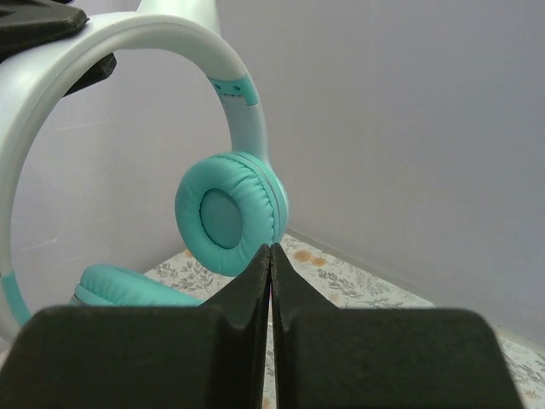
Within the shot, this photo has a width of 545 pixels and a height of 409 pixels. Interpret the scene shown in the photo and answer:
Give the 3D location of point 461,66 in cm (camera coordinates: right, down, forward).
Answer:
(24.4, -18.3, 43.0)

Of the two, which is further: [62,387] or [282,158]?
[282,158]

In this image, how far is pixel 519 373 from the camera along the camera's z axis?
45.8 cm

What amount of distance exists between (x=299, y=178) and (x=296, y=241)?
145mm

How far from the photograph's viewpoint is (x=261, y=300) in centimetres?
8.5

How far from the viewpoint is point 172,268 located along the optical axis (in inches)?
29.13

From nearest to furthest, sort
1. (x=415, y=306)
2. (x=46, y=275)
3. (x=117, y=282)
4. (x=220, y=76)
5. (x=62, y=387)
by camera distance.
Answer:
1. (x=62, y=387)
2. (x=117, y=282)
3. (x=220, y=76)
4. (x=415, y=306)
5. (x=46, y=275)

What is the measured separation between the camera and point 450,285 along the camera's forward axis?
0.577 m

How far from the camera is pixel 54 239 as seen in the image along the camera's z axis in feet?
2.060

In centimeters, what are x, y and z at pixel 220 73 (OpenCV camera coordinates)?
(-2.9, -7.5, 18.6)

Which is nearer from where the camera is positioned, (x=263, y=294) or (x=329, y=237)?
(x=263, y=294)

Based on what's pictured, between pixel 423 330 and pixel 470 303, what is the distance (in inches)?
25.09

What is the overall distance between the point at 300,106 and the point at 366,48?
179 millimetres

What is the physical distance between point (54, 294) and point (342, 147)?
24.97 inches

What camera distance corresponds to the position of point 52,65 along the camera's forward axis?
0.104 m

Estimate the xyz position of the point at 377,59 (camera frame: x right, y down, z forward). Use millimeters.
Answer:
(159, -227, 506)

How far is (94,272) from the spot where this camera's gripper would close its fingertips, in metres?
0.090

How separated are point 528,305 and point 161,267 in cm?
68.0

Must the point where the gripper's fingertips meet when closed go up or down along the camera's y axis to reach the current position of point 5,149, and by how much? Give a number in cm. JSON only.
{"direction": "up", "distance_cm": 3.6}

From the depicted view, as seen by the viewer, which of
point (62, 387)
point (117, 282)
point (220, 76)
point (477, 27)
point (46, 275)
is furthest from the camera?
point (46, 275)

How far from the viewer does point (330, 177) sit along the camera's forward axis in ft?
2.233

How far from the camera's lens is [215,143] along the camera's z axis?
819 millimetres

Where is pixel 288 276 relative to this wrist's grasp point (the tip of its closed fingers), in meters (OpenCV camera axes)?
(0.006, 0.002, -0.046)

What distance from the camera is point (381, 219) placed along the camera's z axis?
631 mm

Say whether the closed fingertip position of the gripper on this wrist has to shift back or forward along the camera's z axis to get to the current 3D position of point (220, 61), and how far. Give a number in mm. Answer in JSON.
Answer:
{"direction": "forward", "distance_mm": 25}

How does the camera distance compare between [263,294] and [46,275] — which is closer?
[263,294]

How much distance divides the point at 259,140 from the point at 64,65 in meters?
0.134
